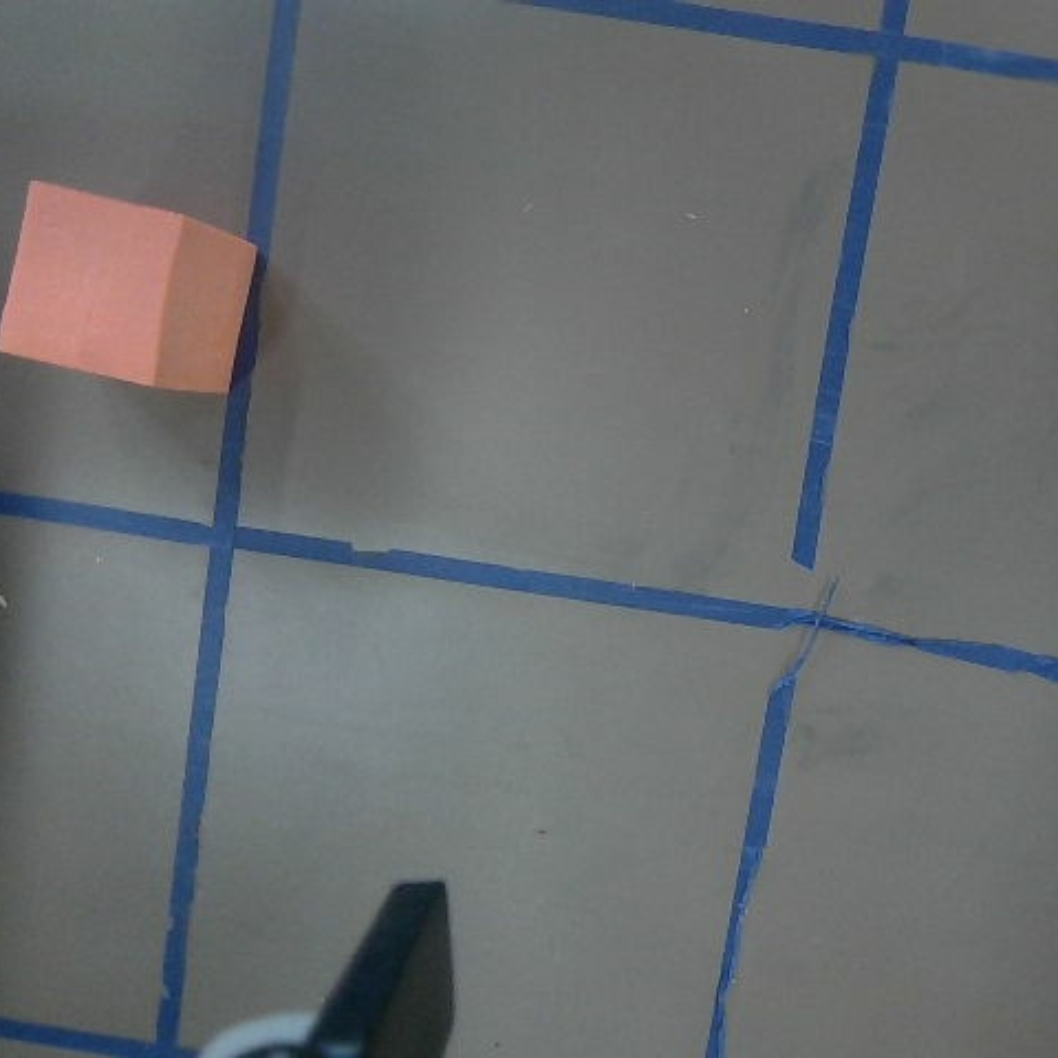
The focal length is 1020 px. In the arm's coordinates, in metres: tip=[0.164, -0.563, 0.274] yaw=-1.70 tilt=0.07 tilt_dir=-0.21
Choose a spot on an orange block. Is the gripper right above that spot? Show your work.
Orange block: at (128, 292)
Where the gripper would land: (710, 648)
Offset right in the picture ≈ -0.204 m
Offset up in the picture ≈ 0.143 m
Picture right, in the arm's axes = (cos(yaw), sin(yaw)) = (cos(-1.70), sin(-1.70)) = (-0.129, -0.992)
Picture up, in the arm's axes = (-sin(yaw), cos(yaw)) = (0.992, -0.129)
Move = offset right * picture right + offset up * picture up = -0.204 * (-0.129, -0.992) + 0.143 * (0.992, -0.129) = (0.168, 0.184) m
Goal = tip + move = (0.164, -0.563) + (0.168, 0.184) = (0.332, -0.379) m
Length of the move = sqrt(0.168^2 + 0.184^2) = 0.249 m
Lined up (within 0.02 m)? 0.249 >= 0.02, so no
